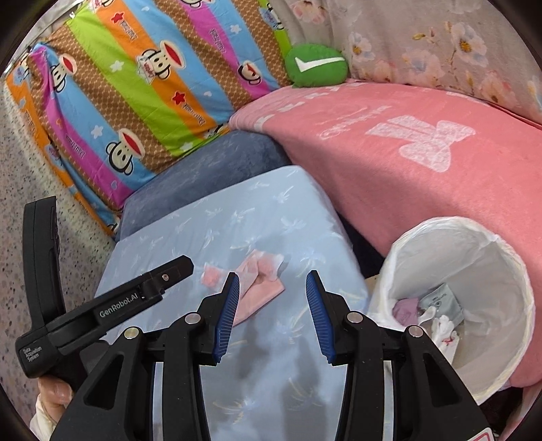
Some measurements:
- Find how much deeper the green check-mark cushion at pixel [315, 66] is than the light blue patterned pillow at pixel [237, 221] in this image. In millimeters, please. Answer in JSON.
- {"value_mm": 452}
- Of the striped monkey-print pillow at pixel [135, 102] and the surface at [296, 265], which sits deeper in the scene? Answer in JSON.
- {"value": "striped monkey-print pillow at pixel [135, 102]"}
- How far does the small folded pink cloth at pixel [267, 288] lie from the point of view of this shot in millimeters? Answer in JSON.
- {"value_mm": 280}
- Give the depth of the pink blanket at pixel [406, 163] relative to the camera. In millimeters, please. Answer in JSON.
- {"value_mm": 301}
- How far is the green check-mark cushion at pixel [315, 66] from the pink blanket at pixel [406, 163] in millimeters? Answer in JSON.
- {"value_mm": 951}
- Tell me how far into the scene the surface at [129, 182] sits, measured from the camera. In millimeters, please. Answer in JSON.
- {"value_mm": 844}
